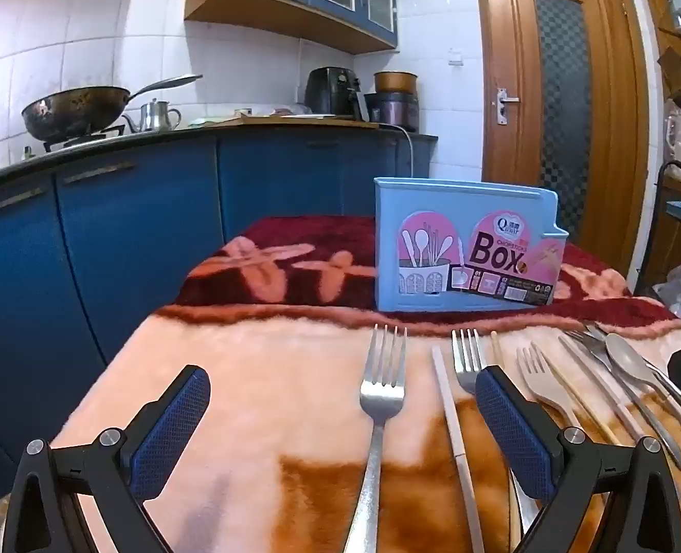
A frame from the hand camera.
**Please tell me the depth of pixel (519,205) as seen from the camera.**
About 23.2 cm from the camera.

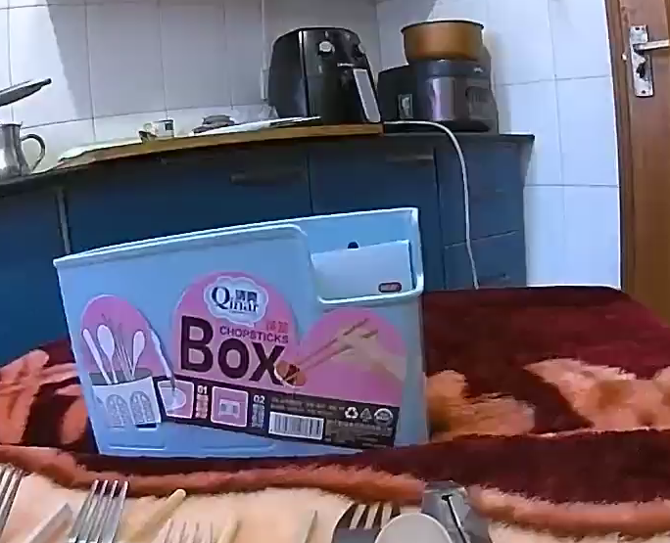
**Please tell me the depth of pixel (502,31) as seen from the camera.**
About 159.9 cm from the camera.

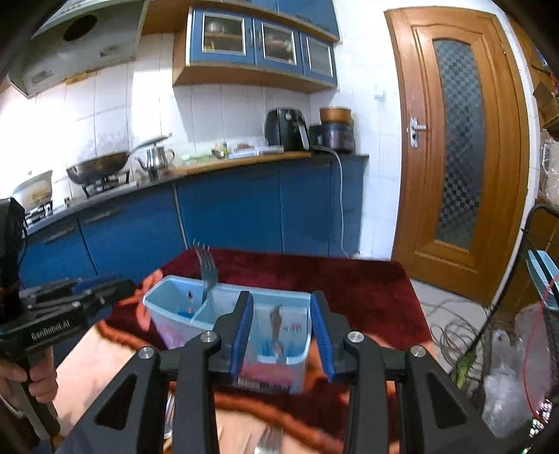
**Please tell me the depth of pixel (313,83) as seen from the camera.**
About 117.0 cm from the camera.

